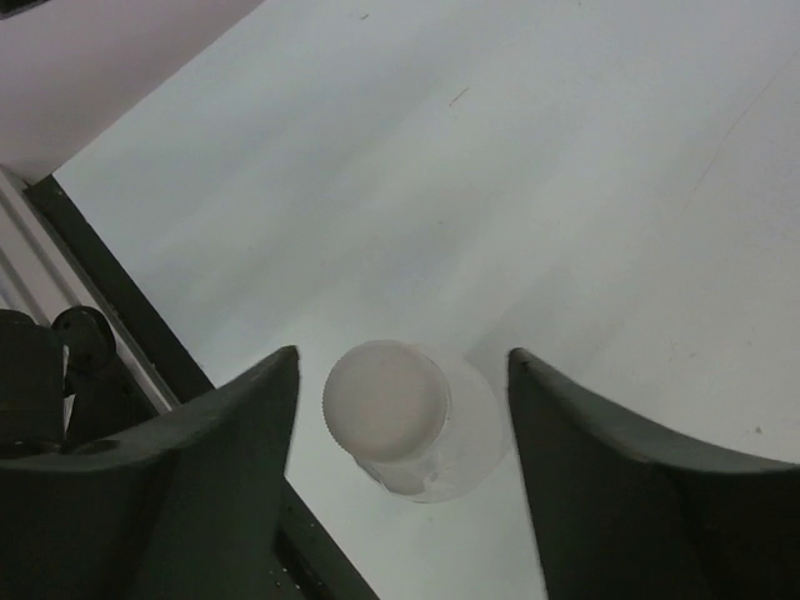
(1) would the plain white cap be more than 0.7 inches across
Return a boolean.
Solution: true
